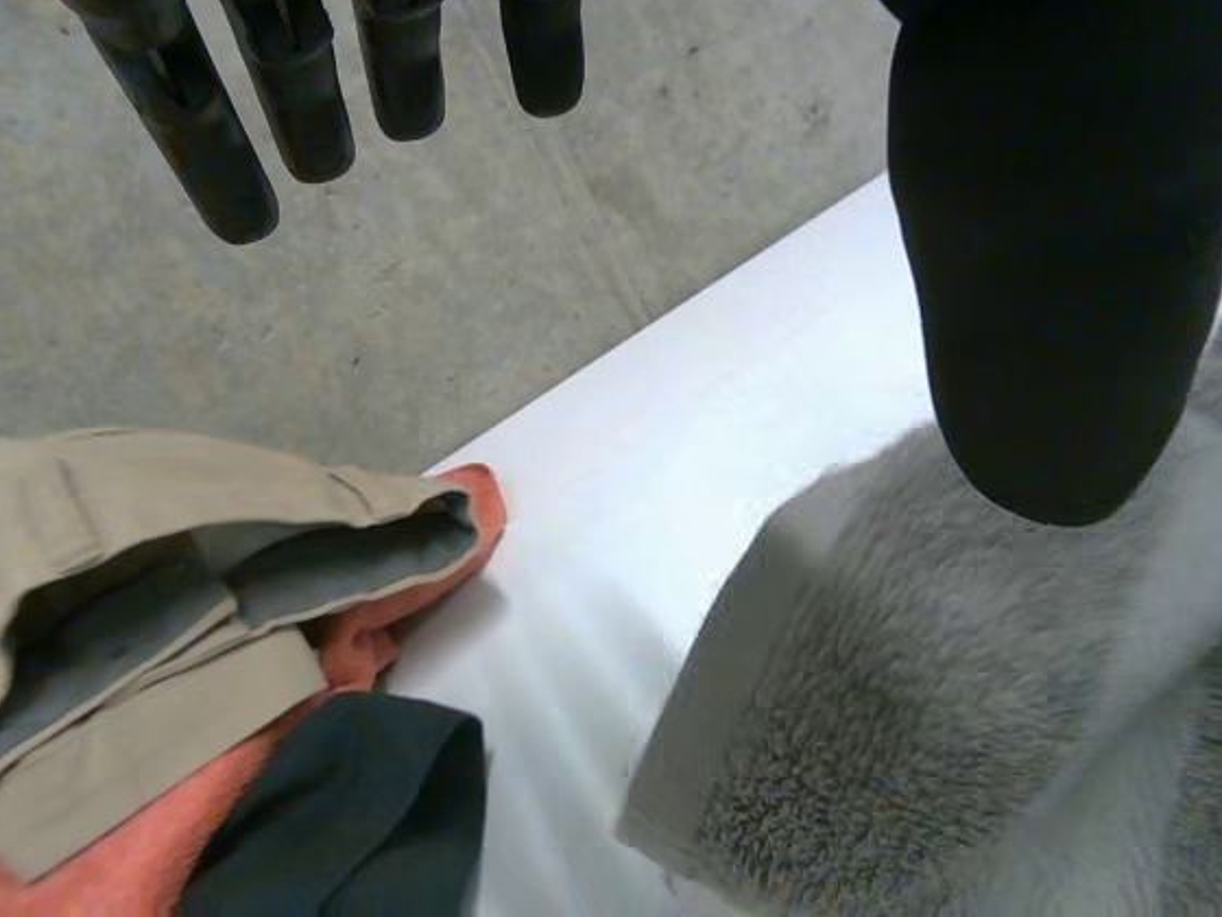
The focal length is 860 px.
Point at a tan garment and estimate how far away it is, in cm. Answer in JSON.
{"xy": [42, 562], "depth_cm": 27.5}
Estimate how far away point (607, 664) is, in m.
0.342
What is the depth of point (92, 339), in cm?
57.5
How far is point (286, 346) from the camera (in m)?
0.614
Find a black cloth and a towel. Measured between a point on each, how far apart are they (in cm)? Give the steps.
Black cloth: at (363, 819), depth ~ 27.3 cm
Towel: at (134, 872), depth ~ 26.4 cm
Difference across the image ~ 7.1 cm
Depth difference = 27.3 - 26.4 = 0.9 cm
Total distance = sqrt(difference across the image**2 + depth difference**2) = sqrt(7.1**2 + 0.9**2) = 7.2 cm
